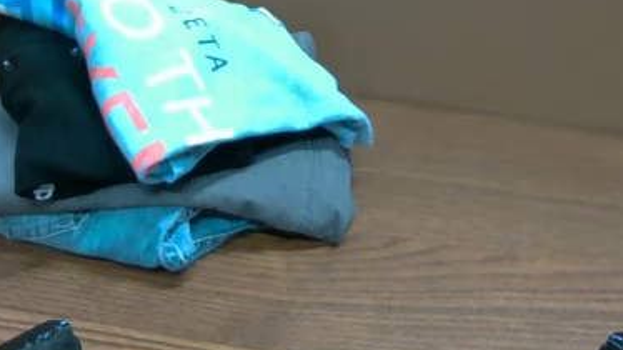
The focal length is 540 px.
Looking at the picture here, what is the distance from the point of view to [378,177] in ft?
1.55

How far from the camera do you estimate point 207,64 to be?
0.35 meters

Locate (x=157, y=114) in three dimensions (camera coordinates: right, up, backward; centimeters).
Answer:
(-8.8, 3.5, -31.5)

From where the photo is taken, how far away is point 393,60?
0.59m

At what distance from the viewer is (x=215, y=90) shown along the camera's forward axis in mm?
342

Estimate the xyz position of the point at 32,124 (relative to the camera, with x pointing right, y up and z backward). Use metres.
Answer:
(-0.163, 0.030, -0.325)

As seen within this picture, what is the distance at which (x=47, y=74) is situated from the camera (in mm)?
336

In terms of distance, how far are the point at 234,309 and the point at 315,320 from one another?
0.164 feet

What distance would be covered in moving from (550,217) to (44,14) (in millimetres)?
407

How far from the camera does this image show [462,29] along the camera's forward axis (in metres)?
0.56

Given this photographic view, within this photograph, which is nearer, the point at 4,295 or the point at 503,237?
the point at 4,295

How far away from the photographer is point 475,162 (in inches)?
20.04

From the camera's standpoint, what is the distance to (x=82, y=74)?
1.112 feet

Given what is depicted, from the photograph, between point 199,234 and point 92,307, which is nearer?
point 92,307

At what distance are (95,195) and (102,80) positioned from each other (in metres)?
0.07

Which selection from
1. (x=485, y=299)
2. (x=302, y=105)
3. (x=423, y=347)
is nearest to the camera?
(x=423, y=347)

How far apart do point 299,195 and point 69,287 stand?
0.15 metres

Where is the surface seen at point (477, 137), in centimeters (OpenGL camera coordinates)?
(17.4, 3.9, -55.5)

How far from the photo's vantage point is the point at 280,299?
342 mm

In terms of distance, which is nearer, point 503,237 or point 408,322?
point 408,322

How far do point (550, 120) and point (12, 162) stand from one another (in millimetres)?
525

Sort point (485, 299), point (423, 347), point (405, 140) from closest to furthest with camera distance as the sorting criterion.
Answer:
point (423, 347) < point (485, 299) < point (405, 140)

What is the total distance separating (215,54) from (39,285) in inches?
7.10
